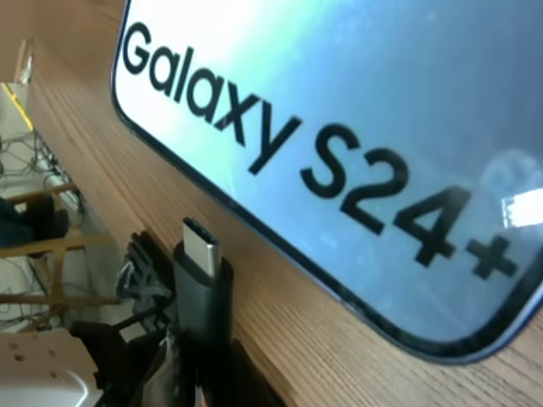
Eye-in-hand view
The camera is separated from the surface at (439,403) by 32.0cm.
The camera is separated from the surface at (100,261) by 213.3cm.
The camera is separated from the surface at (131,337) by 38.8cm.
